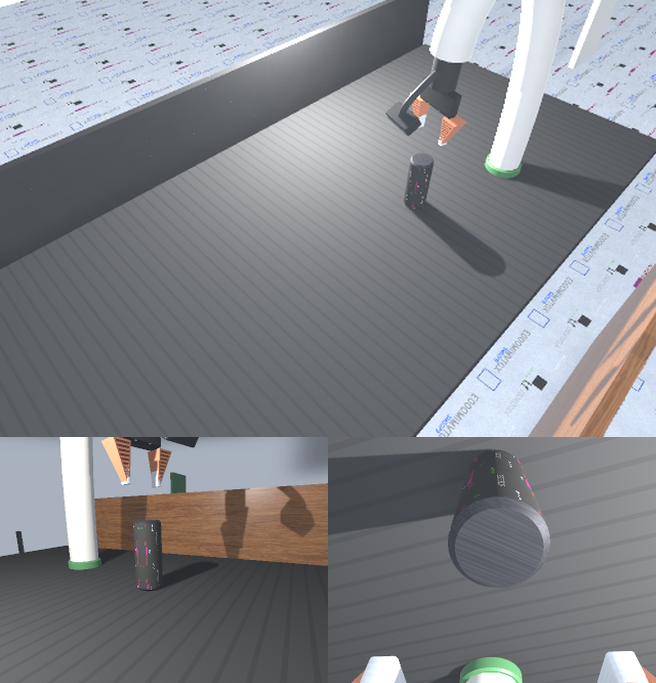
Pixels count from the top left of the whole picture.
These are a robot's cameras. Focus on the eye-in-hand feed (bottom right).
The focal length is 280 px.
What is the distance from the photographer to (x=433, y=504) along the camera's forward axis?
268 mm

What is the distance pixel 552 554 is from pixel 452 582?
115mm

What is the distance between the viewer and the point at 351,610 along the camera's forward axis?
1.102ft

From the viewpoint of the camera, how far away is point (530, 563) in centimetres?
14.5

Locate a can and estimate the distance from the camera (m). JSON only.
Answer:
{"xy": [498, 524], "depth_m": 0.133}

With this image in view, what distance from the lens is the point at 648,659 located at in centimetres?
38.4

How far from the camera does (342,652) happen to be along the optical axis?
37.3 cm

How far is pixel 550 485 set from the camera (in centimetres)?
25.9

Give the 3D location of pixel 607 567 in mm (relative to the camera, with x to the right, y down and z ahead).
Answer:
(128, 9, 305)

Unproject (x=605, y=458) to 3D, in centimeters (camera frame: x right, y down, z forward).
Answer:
(10.0, -8.9, 24.7)

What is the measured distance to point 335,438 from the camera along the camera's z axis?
0.24 meters

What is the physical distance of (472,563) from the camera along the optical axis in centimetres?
14.5
